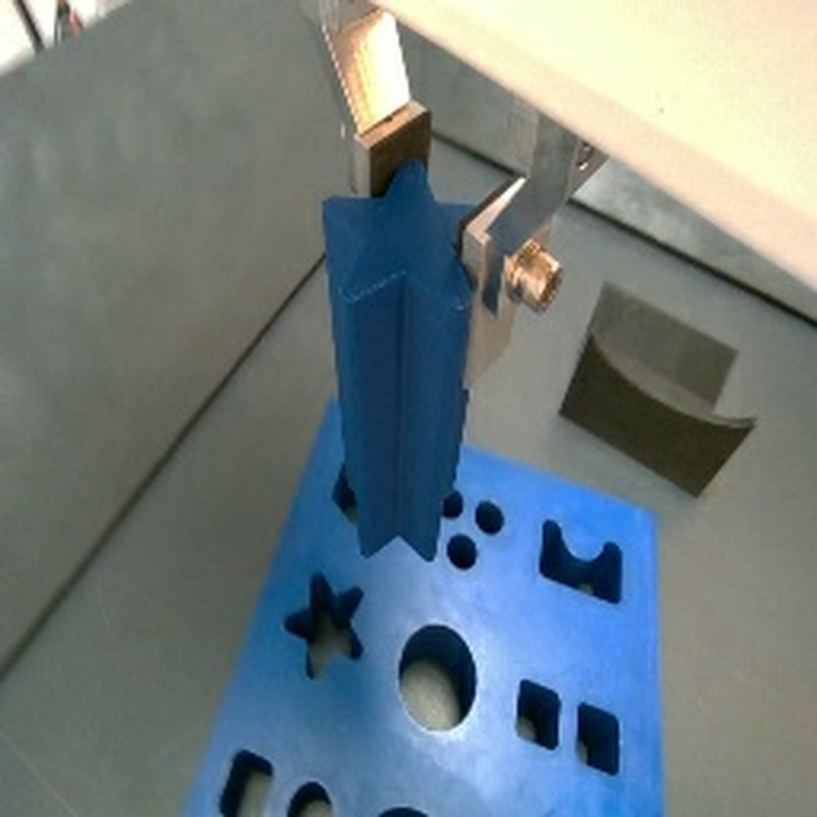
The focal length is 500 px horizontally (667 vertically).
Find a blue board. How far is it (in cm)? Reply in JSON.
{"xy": [537, 601], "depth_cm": 29.7}
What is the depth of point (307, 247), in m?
0.48
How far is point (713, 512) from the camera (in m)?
0.39
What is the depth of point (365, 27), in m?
0.12
